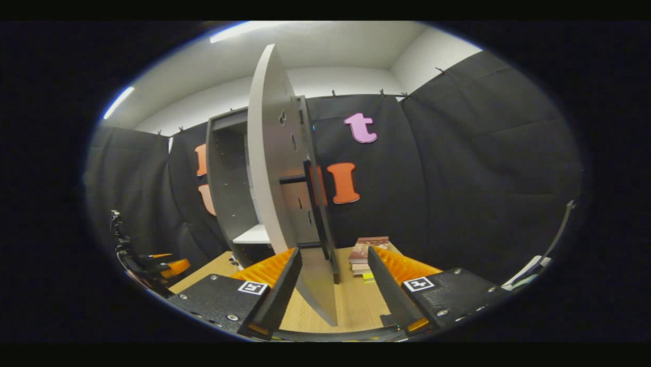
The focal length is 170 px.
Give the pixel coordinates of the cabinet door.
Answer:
[279, 166]

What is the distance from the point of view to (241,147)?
2.598ft

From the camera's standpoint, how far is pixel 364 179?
3.245 ft

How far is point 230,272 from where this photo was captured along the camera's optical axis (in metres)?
0.652

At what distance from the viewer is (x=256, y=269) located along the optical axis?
0.100 metres

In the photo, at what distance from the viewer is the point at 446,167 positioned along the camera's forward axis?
0.790 meters

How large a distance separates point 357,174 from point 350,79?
1298 millimetres

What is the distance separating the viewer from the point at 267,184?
0.141 meters

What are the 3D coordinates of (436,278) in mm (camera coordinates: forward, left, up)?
(66, -64, -62)

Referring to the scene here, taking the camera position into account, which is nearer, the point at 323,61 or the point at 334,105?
the point at 334,105

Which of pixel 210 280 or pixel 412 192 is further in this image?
pixel 412 192

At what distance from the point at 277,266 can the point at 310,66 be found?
205.8 centimetres

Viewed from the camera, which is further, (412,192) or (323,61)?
(323,61)

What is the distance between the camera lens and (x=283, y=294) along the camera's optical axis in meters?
0.083

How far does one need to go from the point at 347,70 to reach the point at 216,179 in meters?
1.808

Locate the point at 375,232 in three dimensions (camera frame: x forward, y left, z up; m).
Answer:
(0.984, -0.316, -0.350)

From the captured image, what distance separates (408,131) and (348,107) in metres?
0.433

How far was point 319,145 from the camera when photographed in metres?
0.996
